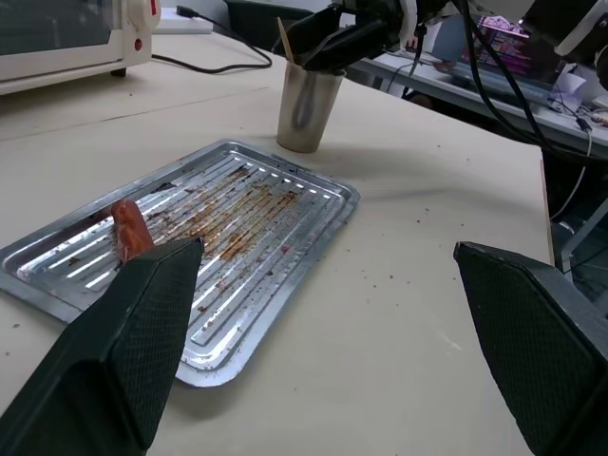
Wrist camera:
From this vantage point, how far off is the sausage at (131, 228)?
Its depth is about 0.217 meters.
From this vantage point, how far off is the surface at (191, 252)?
Its depth is about 0.095 meters.
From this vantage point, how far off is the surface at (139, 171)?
Its depth is about 0.294 meters.
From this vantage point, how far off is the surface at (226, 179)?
Its depth is about 0.312 meters.
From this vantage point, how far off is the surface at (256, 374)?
Its depth is about 0.177 meters.
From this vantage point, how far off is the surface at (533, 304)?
Its depth is about 0.069 meters.
